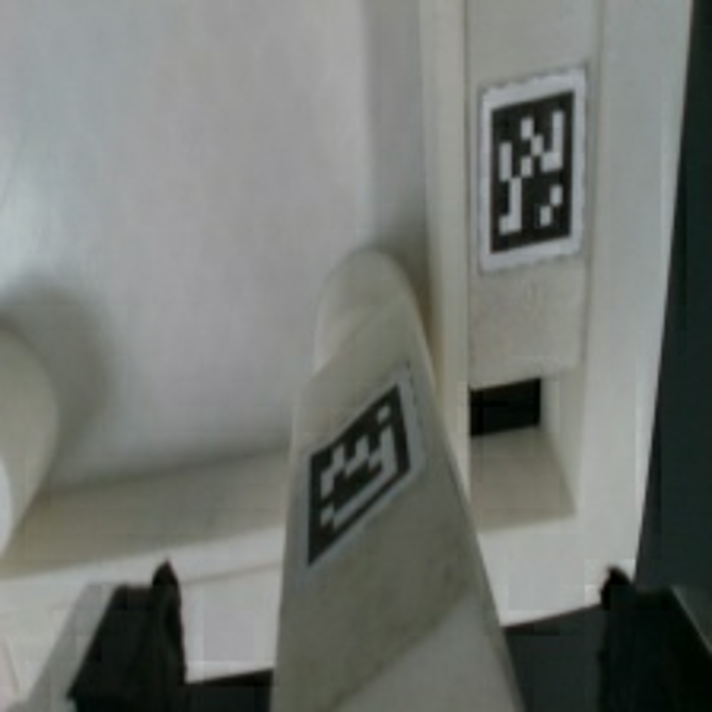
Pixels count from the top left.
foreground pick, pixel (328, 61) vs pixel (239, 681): Pixel (328, 61).
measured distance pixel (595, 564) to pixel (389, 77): 10 cm.
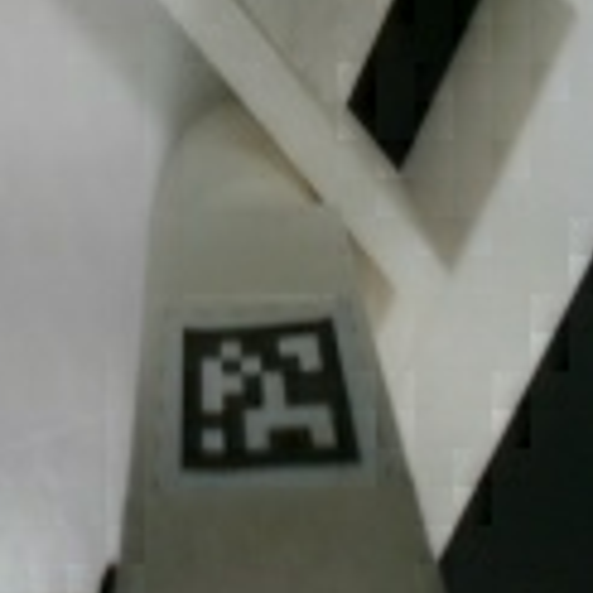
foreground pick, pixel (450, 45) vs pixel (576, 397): Pixel (450, 45).
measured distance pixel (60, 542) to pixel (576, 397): 12 cm.
